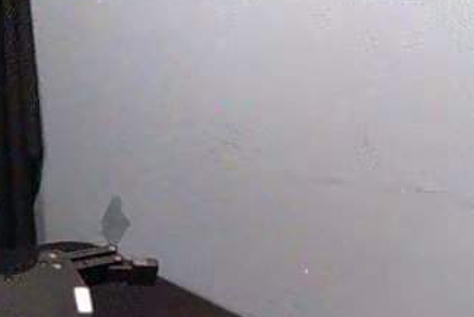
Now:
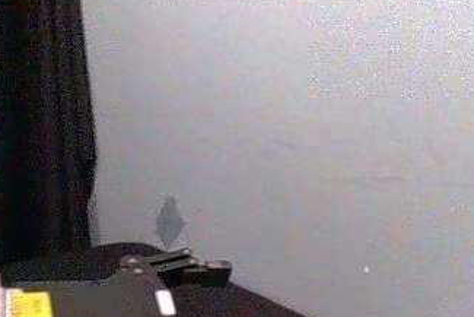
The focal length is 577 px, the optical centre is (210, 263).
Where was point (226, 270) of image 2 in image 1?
[152, 268]
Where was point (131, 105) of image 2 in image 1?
[80, 102]
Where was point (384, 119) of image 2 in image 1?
[325, 120]
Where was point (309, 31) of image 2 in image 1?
[254, 30]
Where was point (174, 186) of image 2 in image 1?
[121, 185]
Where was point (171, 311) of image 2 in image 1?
[88, 309]
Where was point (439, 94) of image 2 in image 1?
[378, 97]
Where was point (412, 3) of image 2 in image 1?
[352, 5]
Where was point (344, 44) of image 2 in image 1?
[288, 44]
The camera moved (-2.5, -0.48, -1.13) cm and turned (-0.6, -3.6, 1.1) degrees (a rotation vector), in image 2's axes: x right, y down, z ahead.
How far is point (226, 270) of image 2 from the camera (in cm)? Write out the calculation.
In image 1: (152, 268)
Lens distortion: small
Without the rotation = (152, 268) rotated by (0.6, 3.6, -1.1) degrees = (188, 263)
Parallax in x = 188 - 226 = -38 px
Pixels from centre = 188 - 210 = -22 px
Depth = (focal length * move right - pixels from centre * move ahead) / parallax = (577 * (-2.5) - (-22) * (-1.13)) / (-38) = (-1442.5 - 24.86) / (-38) = -1467.36 / (-38) = 38.6 cm
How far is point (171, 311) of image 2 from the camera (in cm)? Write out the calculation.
In image 1: (88, 309)
Lens distortion: small
Without the rotation = (88, 309) rotated by (0.6, 3.6, -1.1) degrees = (126, 304)
Parallax in x = 126 - 171 = -45 px
Pixels from centre = 126 - 210 = -84 px
Depth = (focal length * move right - pixels from centre * move ahead) / parallax = (577 * (-2.5) - (-84) * (-1.13)) / (-45) = (-1442.5 - 94.92) / (-45) = -1537.42 / (-45) = 34.2 cm
